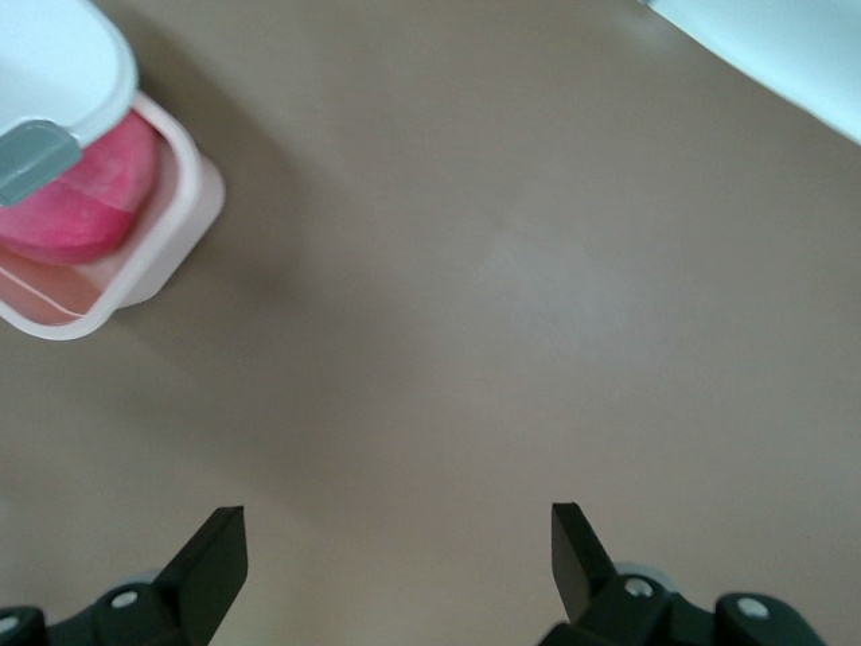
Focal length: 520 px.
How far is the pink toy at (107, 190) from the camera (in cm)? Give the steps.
Physical span ≈ 16.2 cm
Edge pixels: (21, 255), (155, 155)
Apparent span = √((155 − 21)² + (255 − 155)²) = 167 px
Depth = focal length × physical span ÷ apparent span = 520 × 16.2 ÷ 167 = 50.4 cm
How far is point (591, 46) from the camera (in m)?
0.565
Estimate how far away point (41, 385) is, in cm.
61.8
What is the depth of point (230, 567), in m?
0.138
